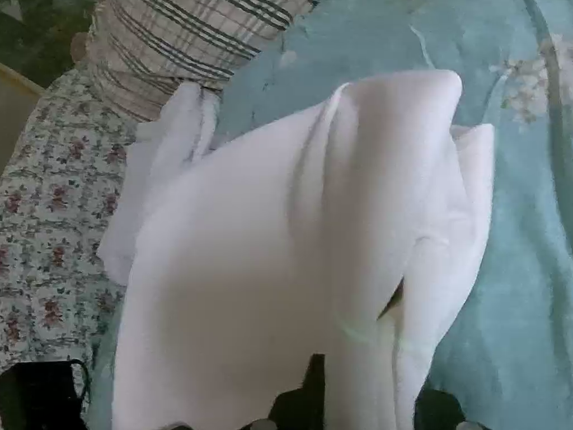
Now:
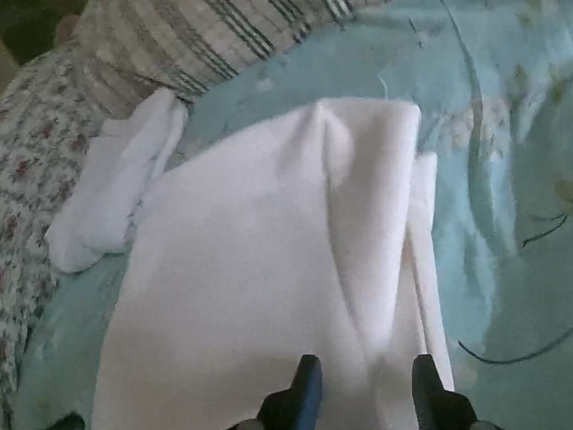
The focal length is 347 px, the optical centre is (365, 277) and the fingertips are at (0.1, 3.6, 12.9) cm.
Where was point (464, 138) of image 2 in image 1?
[539, 101]
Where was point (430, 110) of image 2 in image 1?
[486, 61]
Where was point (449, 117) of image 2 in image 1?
[512, 71]
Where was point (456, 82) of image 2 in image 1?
[514, 20]
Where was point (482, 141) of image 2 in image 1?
[564, 106]
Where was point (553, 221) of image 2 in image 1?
out of view
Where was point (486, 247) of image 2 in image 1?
out of view
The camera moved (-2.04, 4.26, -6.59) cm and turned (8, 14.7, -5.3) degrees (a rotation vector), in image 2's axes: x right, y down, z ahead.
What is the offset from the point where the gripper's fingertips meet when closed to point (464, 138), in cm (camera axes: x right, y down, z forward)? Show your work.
In image 1: (539, 101)
Lens distortion: too large to triangulate
Depth by eye ≈ 22.5 cm
Right of the camera ≈ 7.1 cm
Down from the camera ≈ -9.9 cm
From the fingertips = (right, down, depth) - fingertips = (7.1, -9.9, 22.5) - (0.1, 3.6, 12.9) = (7.0, -13.5, 9.6) cm
If I closed now, would that point be between the fingertips? no
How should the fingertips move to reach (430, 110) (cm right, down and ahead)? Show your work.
In image 1: (486, 61)
Lens distortion: too large to triangulate
Depth by eye ≈ 25.3 cm
Right of the camera ≈ 5.3 cm
Down from the camera ≈ -13.5 cm
From the fingertips = (right, down, depth) - fingertips = (5.3, -13.5, 25.3) - (0.1, 3.6, 12.9) = (5.2, -17.1, 12.4) cm
If I closed now, would that point be between the fingertips? no
